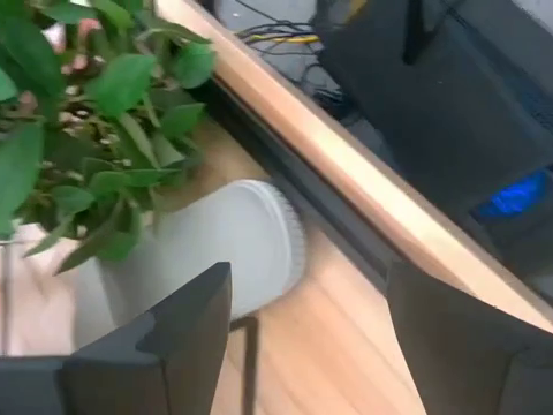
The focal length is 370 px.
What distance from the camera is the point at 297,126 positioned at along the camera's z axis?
0.240 metres

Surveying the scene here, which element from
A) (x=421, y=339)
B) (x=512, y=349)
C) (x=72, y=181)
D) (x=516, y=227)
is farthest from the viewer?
(x=516, y=227)

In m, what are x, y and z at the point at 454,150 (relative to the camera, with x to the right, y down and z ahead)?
(0.246, -0.079, 0.513)

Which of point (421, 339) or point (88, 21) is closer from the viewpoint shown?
point (421, 339)

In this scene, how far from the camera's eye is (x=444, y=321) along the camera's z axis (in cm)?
7.7

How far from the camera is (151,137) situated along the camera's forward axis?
0.716 ft

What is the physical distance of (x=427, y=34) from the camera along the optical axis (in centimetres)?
52.8

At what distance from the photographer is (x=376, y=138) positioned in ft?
1.883

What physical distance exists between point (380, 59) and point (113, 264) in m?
0.492

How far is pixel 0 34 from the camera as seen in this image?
182mm

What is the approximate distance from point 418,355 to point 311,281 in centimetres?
14.9

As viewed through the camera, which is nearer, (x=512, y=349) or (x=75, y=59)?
(x=512, y=349)

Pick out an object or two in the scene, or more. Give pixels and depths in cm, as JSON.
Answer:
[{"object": "plant", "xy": [15, 167], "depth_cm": 18.0}]

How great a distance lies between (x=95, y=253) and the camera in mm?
225

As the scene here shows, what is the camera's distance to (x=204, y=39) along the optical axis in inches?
9.65

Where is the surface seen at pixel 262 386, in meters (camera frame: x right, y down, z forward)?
(-0.010, 0.123, 0.255)

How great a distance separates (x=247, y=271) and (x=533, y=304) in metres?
0.151

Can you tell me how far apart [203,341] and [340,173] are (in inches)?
6.47
